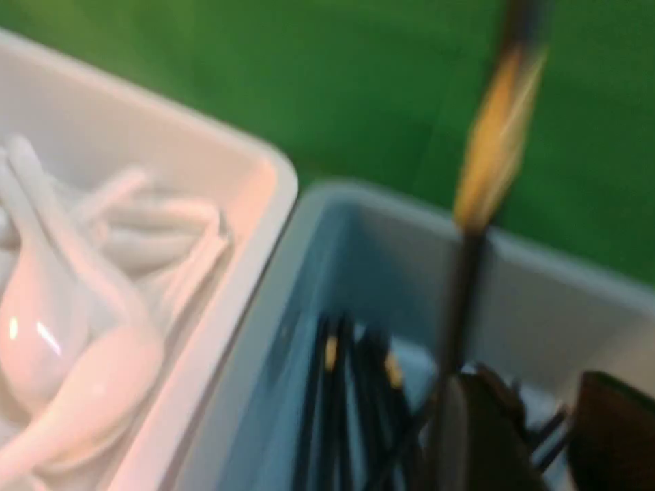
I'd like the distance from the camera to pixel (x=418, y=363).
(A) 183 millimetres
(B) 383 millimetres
(B)
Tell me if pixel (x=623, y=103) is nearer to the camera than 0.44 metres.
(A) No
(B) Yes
(B)
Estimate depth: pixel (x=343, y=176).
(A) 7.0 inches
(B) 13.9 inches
(B)
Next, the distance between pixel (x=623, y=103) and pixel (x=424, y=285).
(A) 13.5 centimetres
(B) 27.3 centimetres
(A)
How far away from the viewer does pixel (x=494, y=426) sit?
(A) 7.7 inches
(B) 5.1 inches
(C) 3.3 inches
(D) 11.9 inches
(C)
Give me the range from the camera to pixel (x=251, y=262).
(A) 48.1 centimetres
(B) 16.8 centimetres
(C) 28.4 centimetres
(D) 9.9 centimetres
(C)
